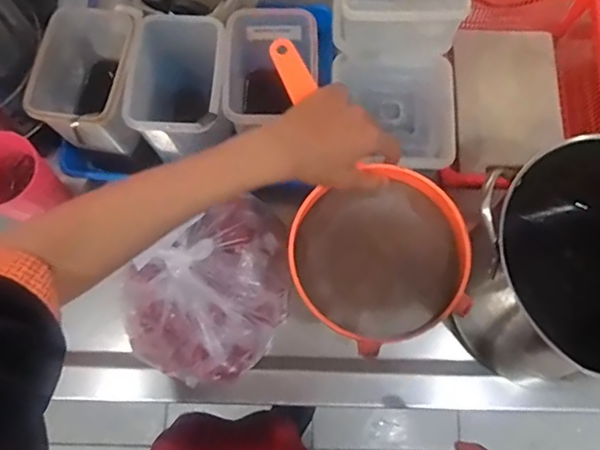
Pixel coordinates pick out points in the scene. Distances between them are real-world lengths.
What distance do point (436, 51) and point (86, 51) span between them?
450mm

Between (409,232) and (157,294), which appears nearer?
(409,232)

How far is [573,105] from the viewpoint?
797 millimetres

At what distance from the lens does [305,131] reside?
476mm

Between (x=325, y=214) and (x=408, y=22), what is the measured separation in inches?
10.02

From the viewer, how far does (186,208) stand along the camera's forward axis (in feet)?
1.435

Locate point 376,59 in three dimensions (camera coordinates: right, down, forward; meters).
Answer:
(0.091, -0.198, 0.628)

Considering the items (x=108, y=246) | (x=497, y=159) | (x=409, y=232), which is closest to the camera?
(x=108, y=246)

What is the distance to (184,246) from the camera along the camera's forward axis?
621 mm

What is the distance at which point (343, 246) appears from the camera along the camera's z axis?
0.549 metres

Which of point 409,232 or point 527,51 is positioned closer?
point 409,232

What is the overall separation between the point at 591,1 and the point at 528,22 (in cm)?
8.8

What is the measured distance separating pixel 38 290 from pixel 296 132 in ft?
0.806

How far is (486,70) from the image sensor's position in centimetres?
79.3

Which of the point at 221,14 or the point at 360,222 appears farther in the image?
the point at 221,14

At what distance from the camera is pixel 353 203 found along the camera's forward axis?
555mm

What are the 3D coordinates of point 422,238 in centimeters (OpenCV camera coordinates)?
(12.5, 1.4, 53.3)

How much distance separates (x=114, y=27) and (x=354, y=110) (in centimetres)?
41.0

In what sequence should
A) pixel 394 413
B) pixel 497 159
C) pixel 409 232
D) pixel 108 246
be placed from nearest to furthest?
pixel 108 246 → pixel 409 232 → pixel 497 159 → pixel 394 413

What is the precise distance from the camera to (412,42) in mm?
623

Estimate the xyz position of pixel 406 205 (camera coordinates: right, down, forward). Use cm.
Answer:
(11.0, -2.0, 54.3)

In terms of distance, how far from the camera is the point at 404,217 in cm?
54.1

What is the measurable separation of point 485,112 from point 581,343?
1.156 ft
